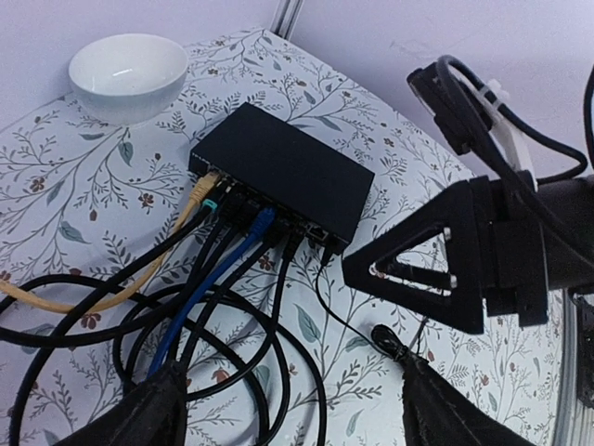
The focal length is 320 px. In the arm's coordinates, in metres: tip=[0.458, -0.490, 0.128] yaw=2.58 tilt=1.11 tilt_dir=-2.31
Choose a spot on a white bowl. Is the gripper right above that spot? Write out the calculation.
White bowl: pixel (126, 76)
Spot straight below the gripper: (236, 398)
Error right in the picture ~ -0.158 m
Error up in the picture ~ 0.272 m
Picture right, in the arm's axes = (cos(yaw), sin(yaw)) = (cos(2.58), sin(2.58)) = (-0.846, 0.533)
Picture up, in the arm's axes = (-sin(yaw), cos(yaw)) = (-0.533, -0.846)
Move = error right * picture right + error up * picture up = -0.158 * (-0.846, 0.533) + 0.272 * (-0.533, -0.846) = (-0.011, -0.314) m
Goal = tip + move = (0.458, -0.490) + (-0.011, -0.314) = (0.447, -0.804) m
Distance to move = sqrt((-0.011)**2 + (-0.314)**2) = 0.314 m
Lined up (within 0.02 m)? 0.314 >= 0.02, so no
